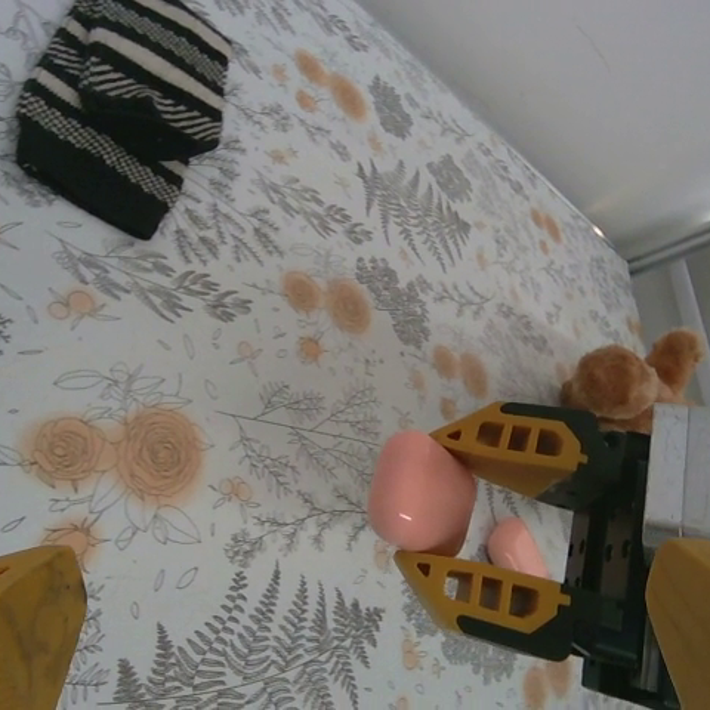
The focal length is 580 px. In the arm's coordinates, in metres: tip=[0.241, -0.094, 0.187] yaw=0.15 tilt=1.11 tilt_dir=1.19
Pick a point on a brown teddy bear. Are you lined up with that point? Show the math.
Brown teddy bear: pixel (614, 383)
Spot straight below the gripper: (11, 605)
Error right in the picture: about 0.379 m
Error up in the picture: about 0.167 m
Picture right, in the arm's axes = (cos(yaw), sin(yaw)) = (cos(0.15), sin(0.15)) = (0.989, 0.149)
Picture up, in the arm's axes = (-sin(yaw), cos(yaw)) = (-0.149, 0.989)
Move = error right * picture right + error up * picture up = 0.379 * (0.989, 0.149) + 0.167 * (-0.149, 0.989) = (0.350, 0.222) m
New position = tip + move = (0.241, -0.094) + (0.350, 0.222) = (0.591, 0.128) m
Distance to move = sqrt(0.350^2 + 0.222^2) = 0.414 m
Lined up (within 0.02 m)? 0.414 >= 0.02, so no
